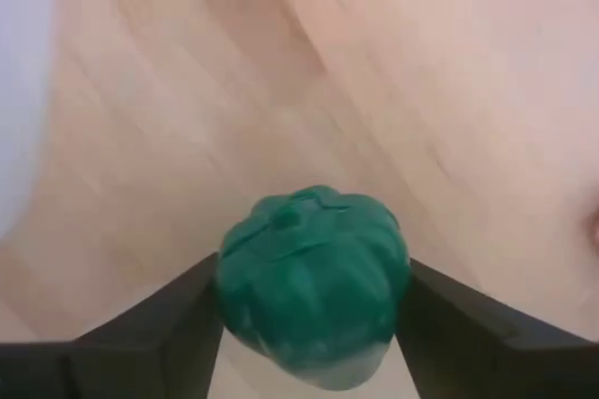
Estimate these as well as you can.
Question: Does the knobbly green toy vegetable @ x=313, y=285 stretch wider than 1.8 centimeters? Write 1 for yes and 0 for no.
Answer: 1

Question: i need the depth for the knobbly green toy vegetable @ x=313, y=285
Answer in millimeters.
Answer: 78

